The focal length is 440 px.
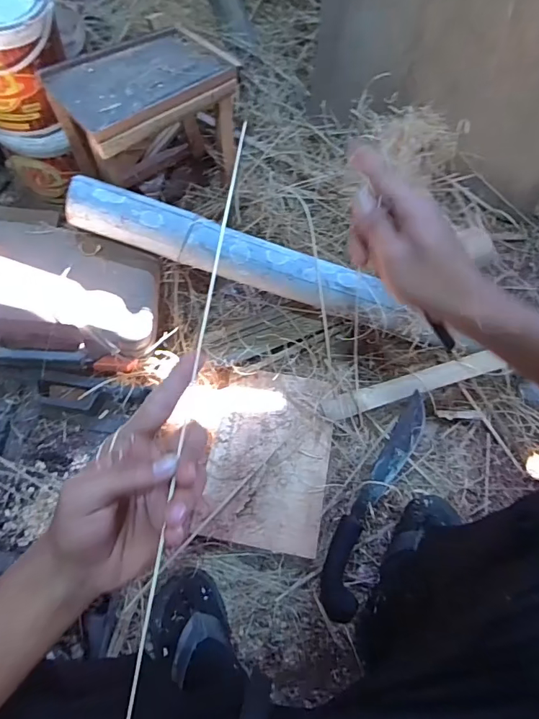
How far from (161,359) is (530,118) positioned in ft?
2.656

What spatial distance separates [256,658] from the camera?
636 mm

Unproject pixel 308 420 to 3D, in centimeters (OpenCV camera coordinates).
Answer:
(6.4, 10.2, 74.2)

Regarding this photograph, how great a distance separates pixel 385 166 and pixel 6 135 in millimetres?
659

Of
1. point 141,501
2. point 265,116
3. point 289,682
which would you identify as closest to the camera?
point 141,501

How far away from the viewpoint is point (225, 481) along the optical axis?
0.705m

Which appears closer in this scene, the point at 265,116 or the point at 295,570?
the point at 295,570

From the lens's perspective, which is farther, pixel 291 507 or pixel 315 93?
pixel 315 93

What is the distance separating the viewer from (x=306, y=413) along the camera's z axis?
2.465 feet

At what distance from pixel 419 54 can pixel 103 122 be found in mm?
560

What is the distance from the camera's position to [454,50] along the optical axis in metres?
0.781

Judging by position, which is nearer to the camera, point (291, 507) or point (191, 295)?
point (291, 507)

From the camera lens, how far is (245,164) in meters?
0.873

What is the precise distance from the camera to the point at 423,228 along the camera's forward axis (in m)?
0.327

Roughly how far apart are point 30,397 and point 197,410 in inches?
10.58

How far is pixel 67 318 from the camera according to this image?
0.679m

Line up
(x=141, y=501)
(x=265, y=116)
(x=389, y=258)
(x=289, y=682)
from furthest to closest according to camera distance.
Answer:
(x=265, y=116) > (x=289, y=682) > (x=389, y=258) > (x=141, y=501)

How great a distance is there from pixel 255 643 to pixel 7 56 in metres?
0.930

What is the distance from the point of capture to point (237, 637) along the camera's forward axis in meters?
0.649

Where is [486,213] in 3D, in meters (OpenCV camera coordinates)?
(0.446, -0.300, 0.914)

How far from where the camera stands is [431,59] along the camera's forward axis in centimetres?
78.7

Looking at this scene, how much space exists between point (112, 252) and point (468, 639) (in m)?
0.695

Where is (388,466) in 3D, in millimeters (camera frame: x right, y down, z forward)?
(194, 174, 723)
